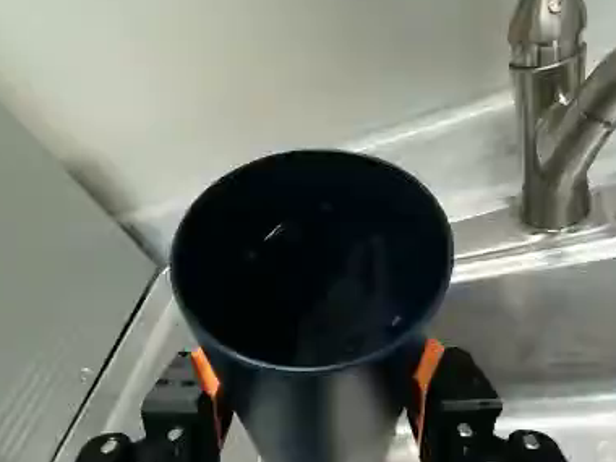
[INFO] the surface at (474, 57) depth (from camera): 15in
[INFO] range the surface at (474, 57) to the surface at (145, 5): 13in
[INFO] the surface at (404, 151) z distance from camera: 17in
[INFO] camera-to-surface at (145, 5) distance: 16in
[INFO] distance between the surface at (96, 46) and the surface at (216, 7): 6in
